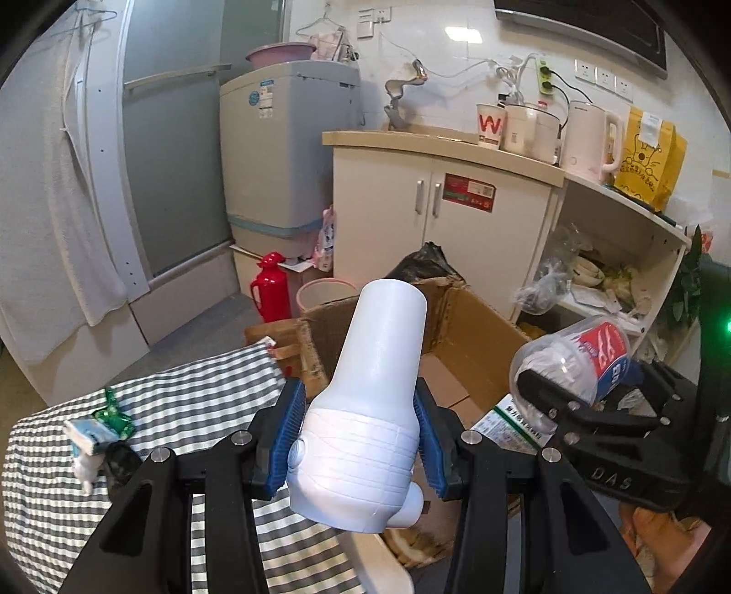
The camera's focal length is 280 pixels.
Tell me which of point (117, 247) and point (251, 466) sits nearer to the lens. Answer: Point (251, 466).
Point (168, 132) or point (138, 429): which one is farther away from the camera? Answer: Point (168, 132).
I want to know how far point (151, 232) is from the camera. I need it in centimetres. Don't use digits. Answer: Ninety-two centimetres.
